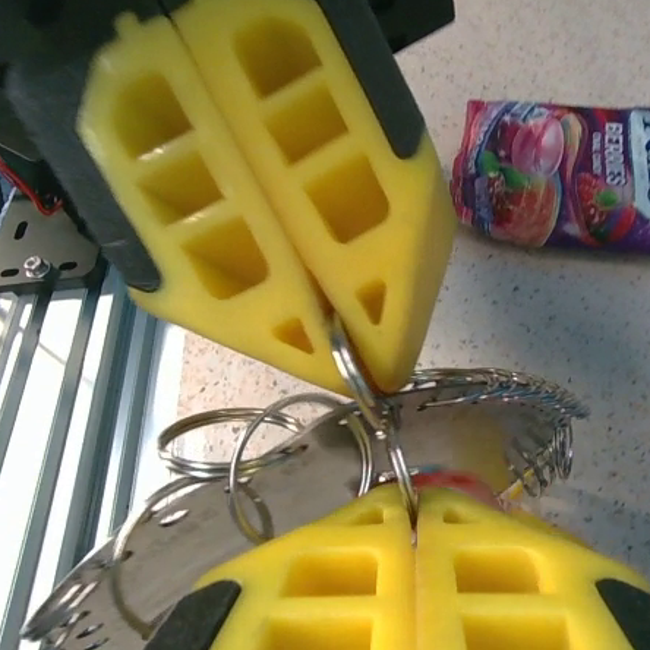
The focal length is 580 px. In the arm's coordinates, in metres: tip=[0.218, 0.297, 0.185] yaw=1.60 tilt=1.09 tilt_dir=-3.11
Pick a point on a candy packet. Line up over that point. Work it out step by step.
Candy packet: at (546, 174)
Spot straight below the gripper: (418, 640)
Error right in the image ≈ 0.079 m
Error up in the image ≈ 0.240 m
Image right, in the arm's axes = (cos(yaw), sin(yaw)) = (cos(1.60), sin(1.60)) = (-0.029, 1.000)
Image up, in the arm's axes = (-sin(yaw), cos(yaw)) = (-1.000, -0.029)
Move = error right × image right + error up × image up = 0.079 × (-0.029, 1.000) + 0.240 × (-1.000, -0.029) = (-0.242, 0.072) m
Goal = tip + move = (0.218, 0.297) + (-0.242, 0.072) = (-0.024, 0.369) m
Length of the move = √((-0.242)² + 0.072²) = 0.252 m
Lined up before moving (within 0.02 m)? 0.252 ≥ 0.02, so no
